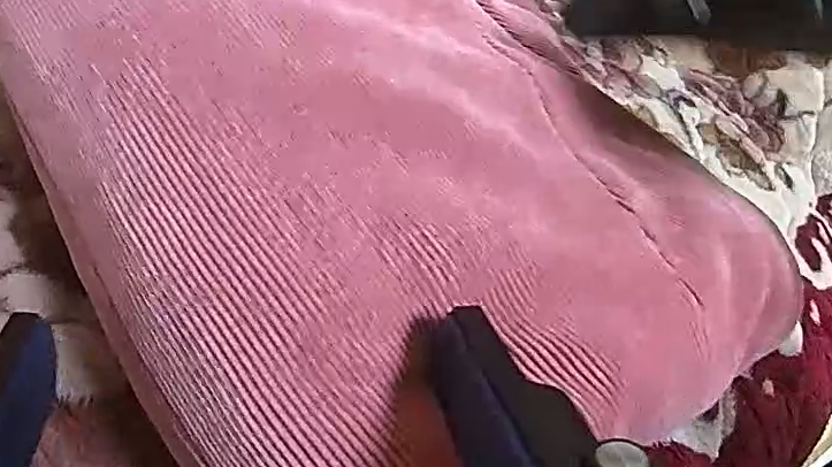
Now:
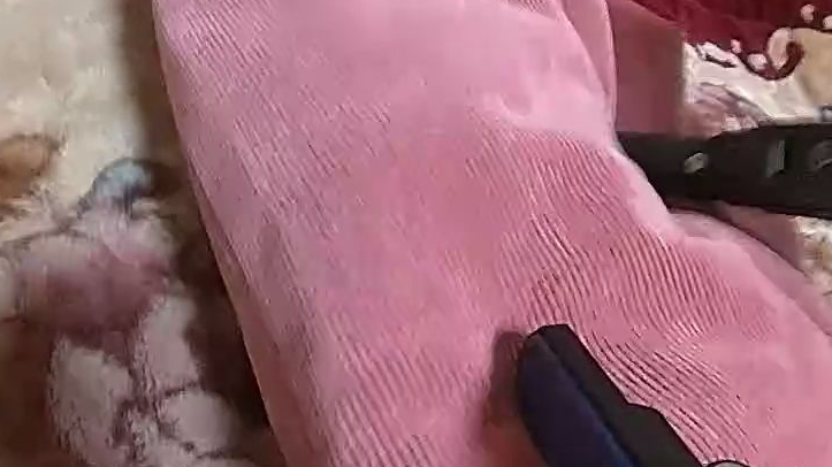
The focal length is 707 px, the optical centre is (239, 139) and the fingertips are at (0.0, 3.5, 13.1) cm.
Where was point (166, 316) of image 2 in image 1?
out of view
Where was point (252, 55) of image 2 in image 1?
out of view
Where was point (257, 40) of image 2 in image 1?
out of view
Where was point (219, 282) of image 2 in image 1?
[35, 184]
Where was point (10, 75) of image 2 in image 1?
out of view
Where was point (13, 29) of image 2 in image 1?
out of view
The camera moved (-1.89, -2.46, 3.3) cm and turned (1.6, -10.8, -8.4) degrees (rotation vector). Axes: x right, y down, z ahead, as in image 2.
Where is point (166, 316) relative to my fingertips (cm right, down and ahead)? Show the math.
In image 1: out of view, so can't triangulate
Depth by eye ≈ 17.7 cm
Right of the camera ≈ -1.9 cm
Down from the camera ≈ 4.6 cm
From the fingertips = (right, down, depth) - fingertips = (-1.9, 4.6, 17.7) - (0.0, 3.5, 13.1) = (-1.9, 1.1, 4.6) cm
If I closed now, would that point be between the fingertips? no
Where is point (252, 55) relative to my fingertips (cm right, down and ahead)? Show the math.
In image 1: out of view, so can't triangulate
Depth by eye ≈ 16.3 cm
Right of the camera = (x - centre x) × depth / focal length = (252 - 239) × 16.3 / 707 = 0.3 cm
Down from the camera = (y - centre y) × depth / focal length = (55 - 139) × 16.3 / 707 = -1.9 cm
From the fingertips = (right, down, depth) - fingertips = (0.3, -1.9, 16.3) - (0.0, 3.5, 13.1) = (0.3, -5.4, 3.2) cm
If I closed now, would that point be between the fingertips? no
